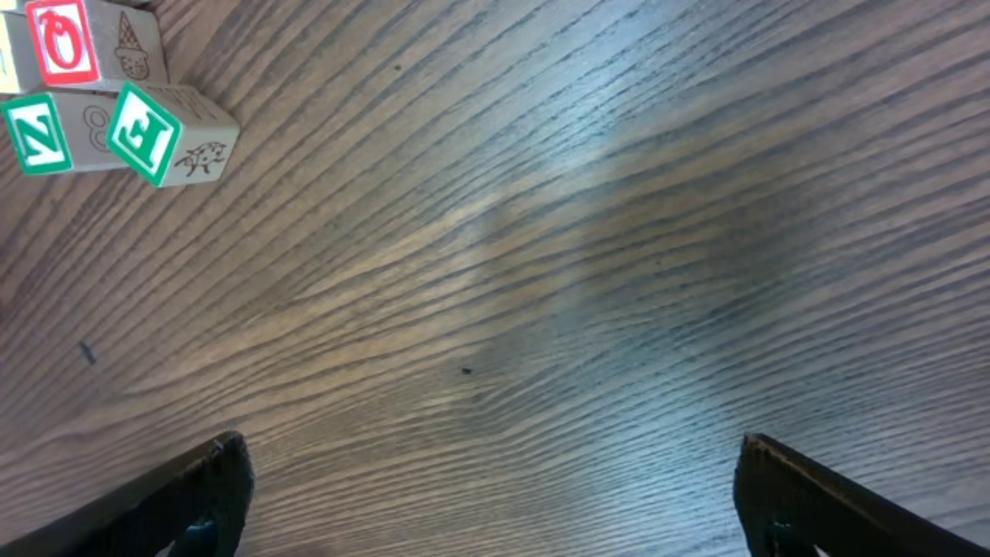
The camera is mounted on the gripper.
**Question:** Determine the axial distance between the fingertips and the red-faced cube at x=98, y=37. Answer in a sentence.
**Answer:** In the pointing direction, the distance still to close between the jaws and the red-faced cube at x=98, y=37 is 5.2 in.

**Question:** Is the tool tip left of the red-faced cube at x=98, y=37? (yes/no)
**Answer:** No

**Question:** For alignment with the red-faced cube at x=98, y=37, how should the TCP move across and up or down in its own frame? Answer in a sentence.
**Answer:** Aligning the claw with the red-faced cube at x=98, y=37 in the gripper frame takes 5.8 in left and 3.0 in up.

